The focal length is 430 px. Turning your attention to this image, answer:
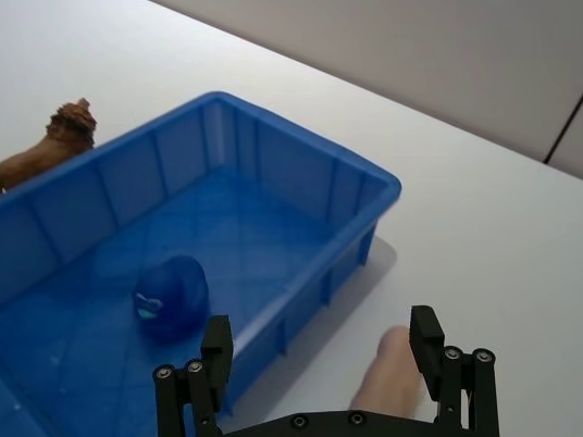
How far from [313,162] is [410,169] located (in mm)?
134

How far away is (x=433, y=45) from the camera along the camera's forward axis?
0.438 metres

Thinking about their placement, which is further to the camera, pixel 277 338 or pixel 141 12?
pixel 141 12

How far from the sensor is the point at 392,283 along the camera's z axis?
0.311m

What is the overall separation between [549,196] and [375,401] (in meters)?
0.290

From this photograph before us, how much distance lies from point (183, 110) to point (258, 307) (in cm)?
15.7

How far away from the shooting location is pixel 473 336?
284 mm

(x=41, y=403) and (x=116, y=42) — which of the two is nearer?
(x=41, y=403)

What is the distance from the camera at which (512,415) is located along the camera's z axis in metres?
0.247

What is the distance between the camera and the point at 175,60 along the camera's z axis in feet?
1.720

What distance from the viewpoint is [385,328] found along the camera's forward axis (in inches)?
11.23

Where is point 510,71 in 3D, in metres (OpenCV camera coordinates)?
(0.213, -0.143, 0.405)

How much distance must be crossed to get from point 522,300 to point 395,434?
0.246 meters

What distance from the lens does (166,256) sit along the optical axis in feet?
1.030

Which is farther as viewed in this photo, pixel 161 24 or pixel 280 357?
pixel 161 24

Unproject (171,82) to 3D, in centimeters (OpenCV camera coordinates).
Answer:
(-13.7, -15.7, 49.4)

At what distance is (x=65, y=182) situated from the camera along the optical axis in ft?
0.890

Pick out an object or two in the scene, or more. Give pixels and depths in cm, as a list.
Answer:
- pale pink doll (388,381): 21.2 cm
